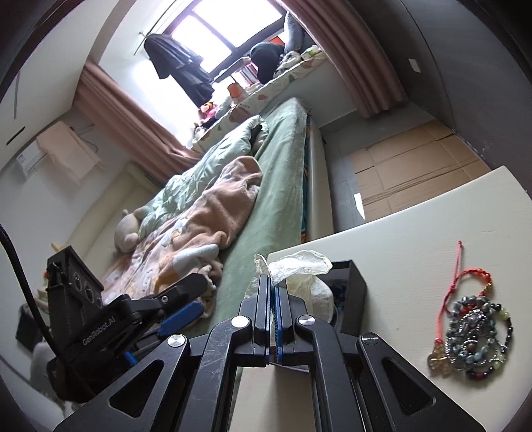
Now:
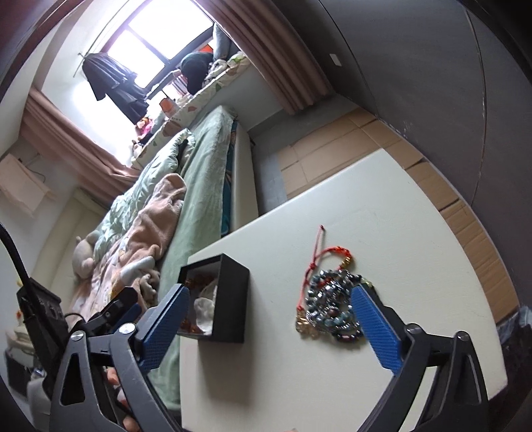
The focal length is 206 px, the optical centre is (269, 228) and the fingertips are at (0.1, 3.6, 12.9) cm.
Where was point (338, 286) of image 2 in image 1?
[483, 315]
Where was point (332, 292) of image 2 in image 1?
[476, 323]
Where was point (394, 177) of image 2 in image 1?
[521, 199]
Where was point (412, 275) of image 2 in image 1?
out of view
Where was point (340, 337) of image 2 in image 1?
[474, 375]
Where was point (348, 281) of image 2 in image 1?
[493, 310]
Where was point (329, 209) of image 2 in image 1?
[453, 225]
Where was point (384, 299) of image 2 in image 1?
[515, 334]
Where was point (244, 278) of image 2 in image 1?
[362, 295]
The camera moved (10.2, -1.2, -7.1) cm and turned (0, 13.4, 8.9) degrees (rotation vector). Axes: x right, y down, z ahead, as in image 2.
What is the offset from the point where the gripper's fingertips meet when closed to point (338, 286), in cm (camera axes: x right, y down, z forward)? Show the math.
In image 1: (483, 315)
Lens distortion: too large to triangulate
Depth by eye: about 20.7 cm
Right of the camera: about 7.5 cm
Down from the camera: about 6.2 cm
From the fingertips = (right, down, depth) - fingertips = (7.5, 6.2, 20.7) - (0.1, 3.6, 12.9) = (7.4, 2.6, 7.8) cm
Between the fingers? no
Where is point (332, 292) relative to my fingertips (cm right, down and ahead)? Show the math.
In image 1: (476, 323)
Lens distortion: too large to triangulate
Depth by eye: about 20.8 cm
Right of the camera: about 6.8 cm
Down from the camera: about 7.0 cm
From the fingertips = (right, down, depth) - fingertips = (6.8, 7.0, 20.8) - (0.1, 3.6, 12.9) = (6.7, 3.4, 7.9) cm
Between the fingers? no
